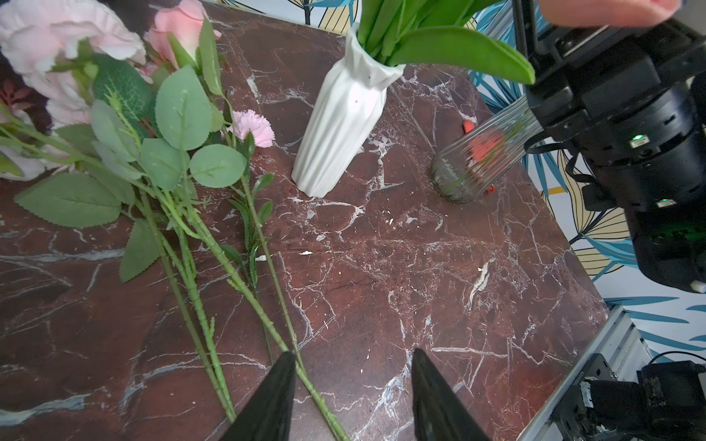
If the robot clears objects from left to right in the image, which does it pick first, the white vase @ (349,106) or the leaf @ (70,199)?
the leaf
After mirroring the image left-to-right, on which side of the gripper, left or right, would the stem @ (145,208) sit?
right
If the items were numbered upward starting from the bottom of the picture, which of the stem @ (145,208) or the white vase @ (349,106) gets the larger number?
the white vase
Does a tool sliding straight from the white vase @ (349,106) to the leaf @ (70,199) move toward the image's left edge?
yes
